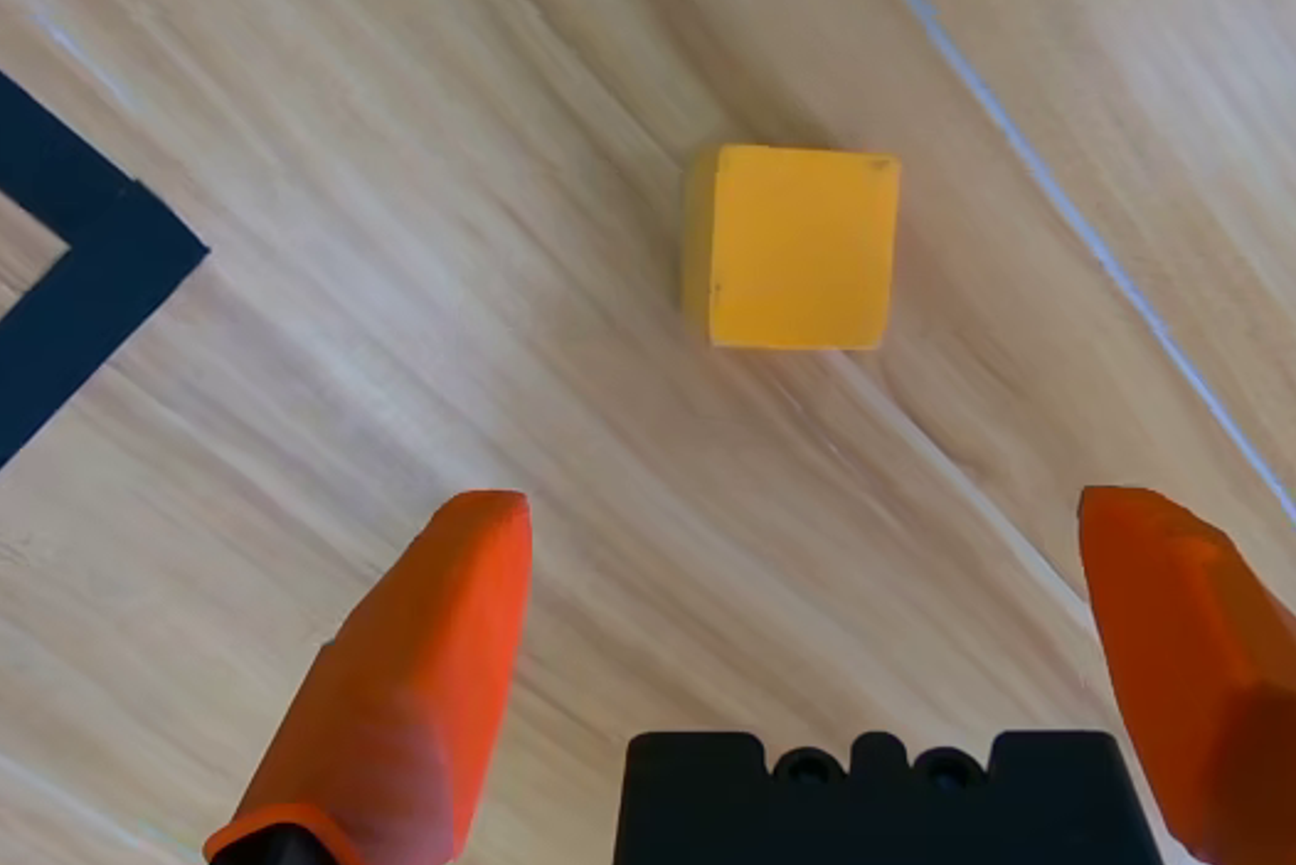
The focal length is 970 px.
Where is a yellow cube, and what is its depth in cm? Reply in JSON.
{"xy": [787, 262], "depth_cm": 19.7}
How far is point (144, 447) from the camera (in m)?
0.219
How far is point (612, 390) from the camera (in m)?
0.237
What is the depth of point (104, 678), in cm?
23.2
